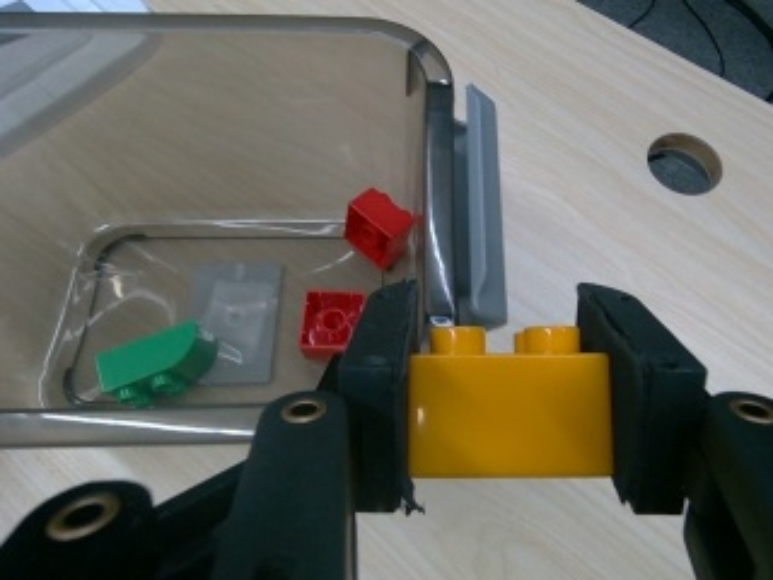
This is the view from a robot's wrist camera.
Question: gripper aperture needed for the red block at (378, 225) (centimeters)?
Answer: Close to 4.0 centimetres.

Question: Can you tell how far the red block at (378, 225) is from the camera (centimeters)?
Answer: Roughly 28.5 centimetres from the viewpoint.

